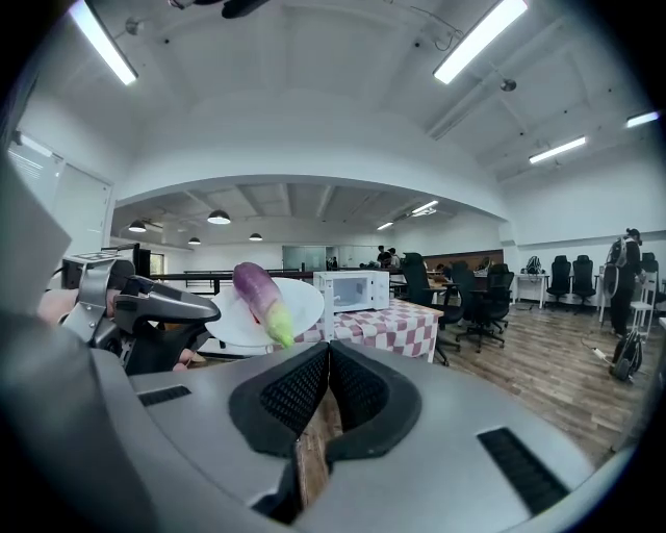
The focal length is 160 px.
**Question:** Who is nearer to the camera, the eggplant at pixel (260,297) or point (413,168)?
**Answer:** eggplant at pixel (260,297)

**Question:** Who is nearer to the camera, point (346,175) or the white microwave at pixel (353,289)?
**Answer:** white microwave at pixel (353,289)

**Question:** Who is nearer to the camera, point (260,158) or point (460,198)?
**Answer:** point (260,158)

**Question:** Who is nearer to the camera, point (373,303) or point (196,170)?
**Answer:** point (373,303)

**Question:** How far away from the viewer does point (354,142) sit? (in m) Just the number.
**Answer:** 1.90

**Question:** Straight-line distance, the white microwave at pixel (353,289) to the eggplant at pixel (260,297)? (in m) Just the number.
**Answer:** 1.06

